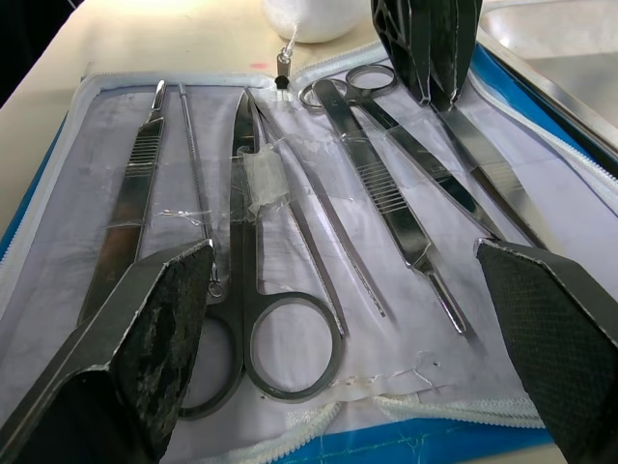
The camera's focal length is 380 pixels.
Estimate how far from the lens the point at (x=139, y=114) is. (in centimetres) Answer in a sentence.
The point at (x=139, y=114) lies at roughly 15 centimetres from the camera.
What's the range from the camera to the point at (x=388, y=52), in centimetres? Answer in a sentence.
The point at (x=388, y=52) lies at roughly 16 centimetres from the camera.
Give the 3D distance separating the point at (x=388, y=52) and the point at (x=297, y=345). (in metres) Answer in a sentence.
The estimated distance from the point at (x=297, y=345) to the point at (x=388, y=52) is 0.13 metres.
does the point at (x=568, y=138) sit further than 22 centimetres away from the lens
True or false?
false
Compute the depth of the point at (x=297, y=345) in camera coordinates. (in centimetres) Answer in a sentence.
The depth of the point at (x=297, y=345) is 9 centimetres.
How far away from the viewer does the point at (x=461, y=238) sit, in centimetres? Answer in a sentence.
Measured from the camera, the point at (x=461, y=238) is 10 centimetres away.
